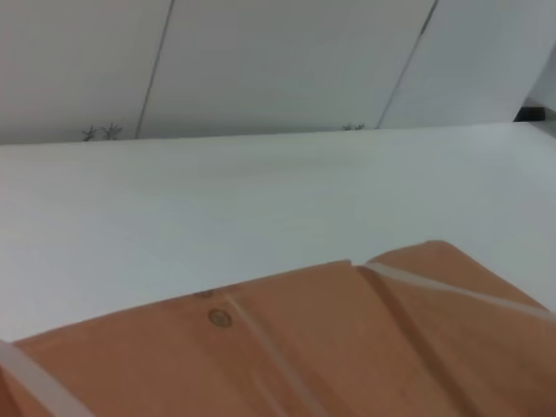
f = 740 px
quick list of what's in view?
orange-brown object with pale strips, white surface, pale panels
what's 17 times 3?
it's 51
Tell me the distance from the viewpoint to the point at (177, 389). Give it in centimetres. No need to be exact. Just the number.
37
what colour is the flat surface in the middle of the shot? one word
White
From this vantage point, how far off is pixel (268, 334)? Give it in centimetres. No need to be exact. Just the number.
44
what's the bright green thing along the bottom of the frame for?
it's orange-brown, not green; purpose unclear
